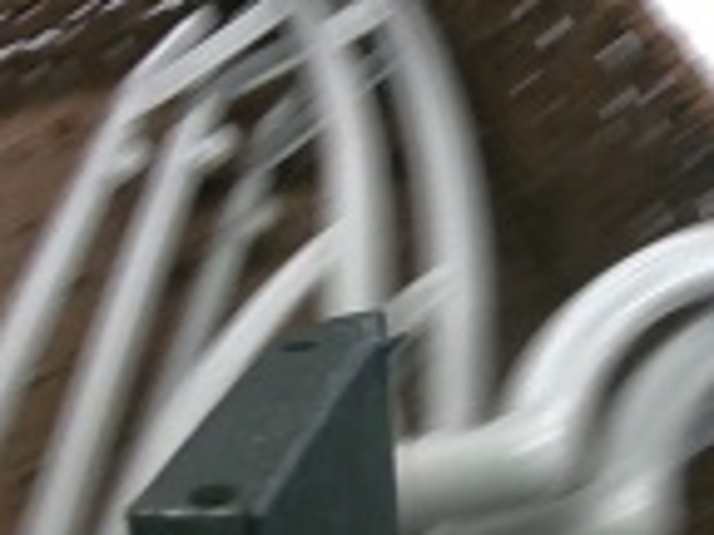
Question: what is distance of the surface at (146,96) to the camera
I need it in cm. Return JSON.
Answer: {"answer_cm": 33.6}

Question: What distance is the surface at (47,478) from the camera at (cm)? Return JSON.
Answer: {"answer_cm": 26.9}

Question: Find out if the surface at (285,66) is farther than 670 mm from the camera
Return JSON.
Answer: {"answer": false}

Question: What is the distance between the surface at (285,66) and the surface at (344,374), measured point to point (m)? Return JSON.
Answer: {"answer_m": 0.235}

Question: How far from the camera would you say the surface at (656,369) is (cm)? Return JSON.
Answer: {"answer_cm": 15.4}

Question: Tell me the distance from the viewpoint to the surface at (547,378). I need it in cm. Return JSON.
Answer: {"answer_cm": 15.1}

